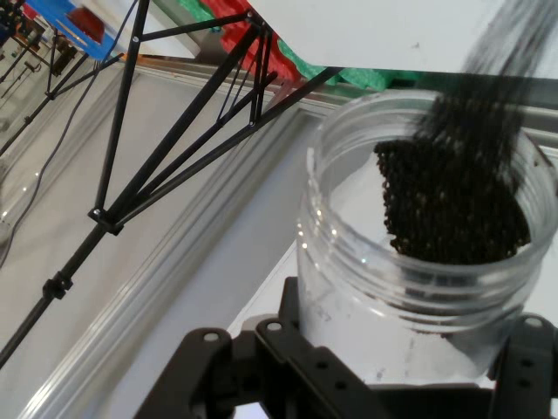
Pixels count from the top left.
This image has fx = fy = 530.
Between pixel (132,226) and pixel (140,120), which is at greater depth? pixel (140,120)
how far is pixel (319,58) from pixel (38,264) in real life
I need it in metres. around 1.93 meters
Please determine how far apart pixel (140,120) and pixel (286,129) are. I need it in metres. around 1.11 meters
